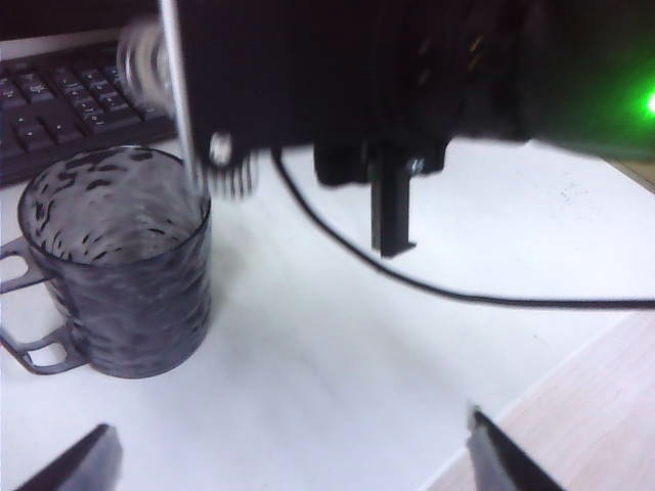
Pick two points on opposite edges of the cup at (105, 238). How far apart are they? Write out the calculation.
True span ~ 11.4 cm
Edges: (105, 149), (105, 372)
Span in pixels = 372 - 149 = 223 px
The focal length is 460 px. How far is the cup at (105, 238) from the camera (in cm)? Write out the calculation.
Depth = focal length * true span / span in pixels = 460 * 11.4 / 223 = 23.5 cm
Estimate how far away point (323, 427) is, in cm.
25.1
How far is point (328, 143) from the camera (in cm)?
15.4
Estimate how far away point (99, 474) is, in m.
0.087
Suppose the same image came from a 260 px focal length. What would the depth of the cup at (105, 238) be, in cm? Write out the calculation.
Depth = focal length * true span / span in pixels = 260 * 11.4 / 223 = 13.3 cm
